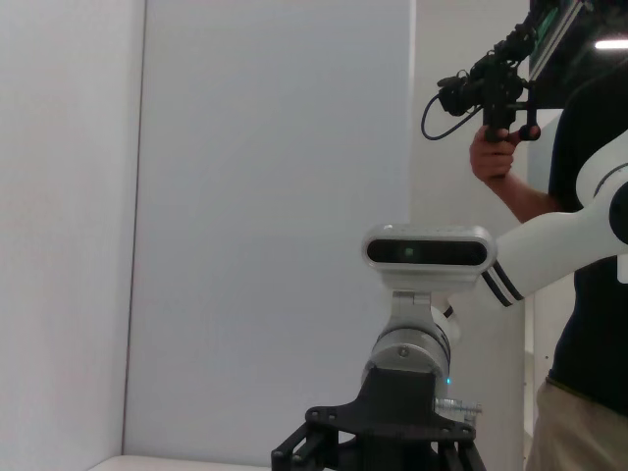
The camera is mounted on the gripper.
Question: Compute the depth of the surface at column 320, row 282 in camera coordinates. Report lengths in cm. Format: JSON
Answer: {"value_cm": 80.3}

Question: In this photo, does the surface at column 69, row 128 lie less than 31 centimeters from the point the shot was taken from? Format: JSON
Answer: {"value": false}

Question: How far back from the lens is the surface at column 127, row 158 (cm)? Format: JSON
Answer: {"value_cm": 81.9}

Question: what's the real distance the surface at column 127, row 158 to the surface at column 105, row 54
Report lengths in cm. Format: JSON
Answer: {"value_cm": 13.7}

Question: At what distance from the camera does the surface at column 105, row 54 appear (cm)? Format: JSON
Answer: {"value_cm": 75.8}

